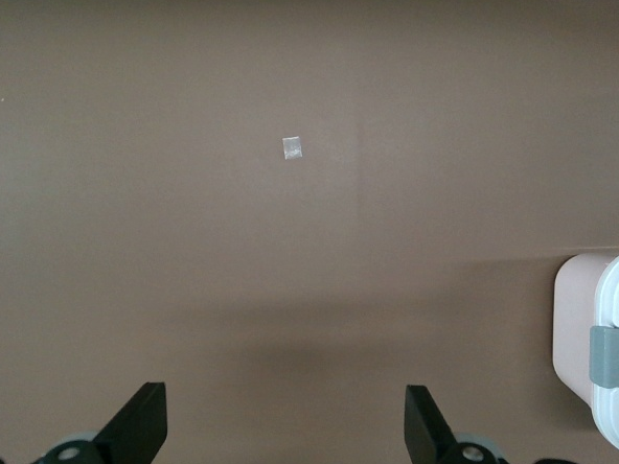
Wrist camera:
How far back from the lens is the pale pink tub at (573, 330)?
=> The pale pink tub at (573, 330) sits about 18.9 inches away.
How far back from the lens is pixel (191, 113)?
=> Pixel (191, 113) sits about 20.9 inches away.
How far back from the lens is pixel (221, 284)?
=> Pixel (221, 284) sits about 21.6 inches away.
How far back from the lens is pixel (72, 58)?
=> Pixel (72, 58) sits about 20.9 inches away.
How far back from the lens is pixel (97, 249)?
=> Pixel (97, 249) sits about 21.7 inches away.
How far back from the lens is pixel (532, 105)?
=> Pixel (532, 105) sits about 20.3 inches away.
